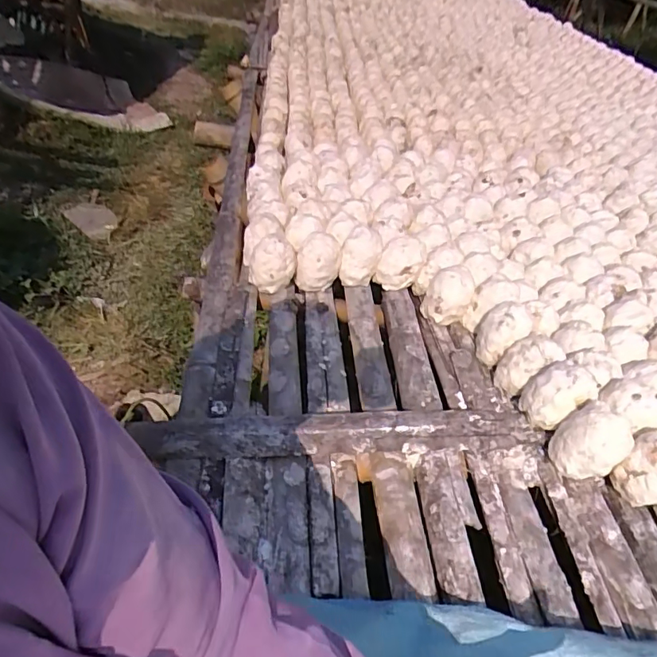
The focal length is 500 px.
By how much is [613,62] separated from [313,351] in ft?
7.593

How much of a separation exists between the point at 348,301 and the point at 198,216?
1406mm

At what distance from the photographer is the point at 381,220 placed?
0.993 metres

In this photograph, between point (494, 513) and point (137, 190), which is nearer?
point (494, 513)

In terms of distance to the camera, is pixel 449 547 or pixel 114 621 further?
pixel 449 547

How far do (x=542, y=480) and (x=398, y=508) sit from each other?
224 mm

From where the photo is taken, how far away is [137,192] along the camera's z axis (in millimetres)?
2146

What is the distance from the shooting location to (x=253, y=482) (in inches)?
24.23

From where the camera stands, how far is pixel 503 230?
111.4 cm

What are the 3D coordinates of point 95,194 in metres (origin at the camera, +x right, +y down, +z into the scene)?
(-0.980, -0.562, 2.100)

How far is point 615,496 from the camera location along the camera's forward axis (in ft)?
2.265

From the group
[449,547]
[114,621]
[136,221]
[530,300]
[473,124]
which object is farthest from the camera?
[136,221]

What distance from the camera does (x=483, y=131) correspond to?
1495 mm

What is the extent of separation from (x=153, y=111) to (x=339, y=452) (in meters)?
2.325

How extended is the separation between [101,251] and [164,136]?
0.740 metres

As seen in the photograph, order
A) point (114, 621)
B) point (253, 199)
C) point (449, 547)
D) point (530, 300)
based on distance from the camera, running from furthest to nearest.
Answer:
point (253, 199)
point (530, 300)
point (449, 547)
point (114, 621)

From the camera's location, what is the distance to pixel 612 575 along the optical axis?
598mm

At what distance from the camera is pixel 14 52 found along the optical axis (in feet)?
7.364

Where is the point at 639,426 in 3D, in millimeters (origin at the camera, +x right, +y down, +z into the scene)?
(423, 133, 679)

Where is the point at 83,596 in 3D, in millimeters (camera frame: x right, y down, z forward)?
(-101, 110, 205)

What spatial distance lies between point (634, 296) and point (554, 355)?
294 mm

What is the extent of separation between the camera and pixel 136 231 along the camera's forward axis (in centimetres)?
203.3

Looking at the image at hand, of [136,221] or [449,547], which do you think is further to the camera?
[136,221]
